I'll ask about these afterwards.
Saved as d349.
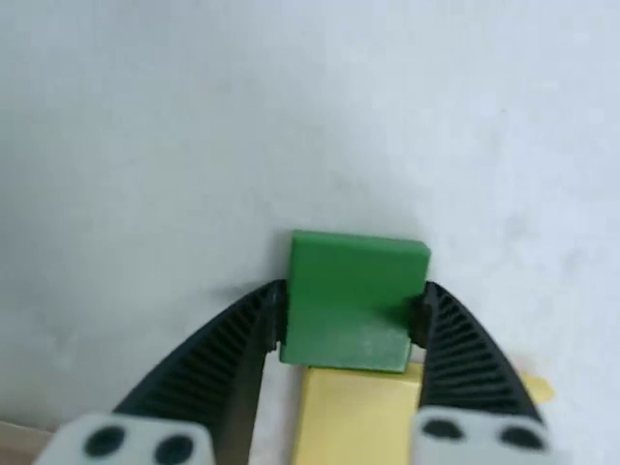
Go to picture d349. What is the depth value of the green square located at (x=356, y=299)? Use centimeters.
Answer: 12.6
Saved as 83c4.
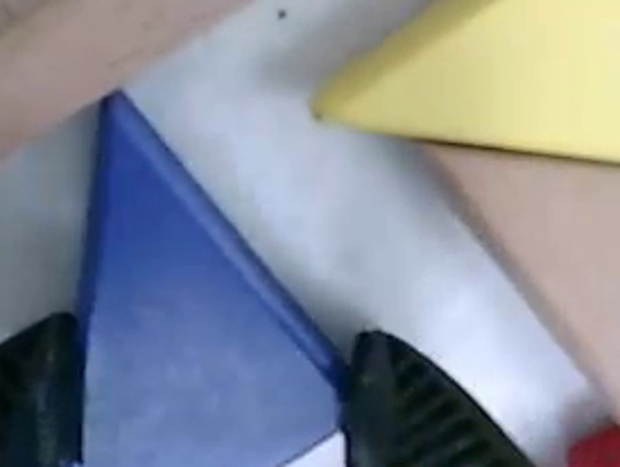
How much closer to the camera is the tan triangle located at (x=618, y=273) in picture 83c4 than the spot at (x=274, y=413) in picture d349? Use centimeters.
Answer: 3.2
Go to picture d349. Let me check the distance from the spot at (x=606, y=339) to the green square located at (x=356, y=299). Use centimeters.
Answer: 8.4
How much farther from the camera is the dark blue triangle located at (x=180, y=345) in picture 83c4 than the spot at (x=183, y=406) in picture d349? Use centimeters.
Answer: 3.7
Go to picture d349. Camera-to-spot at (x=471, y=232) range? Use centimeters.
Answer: 13.4
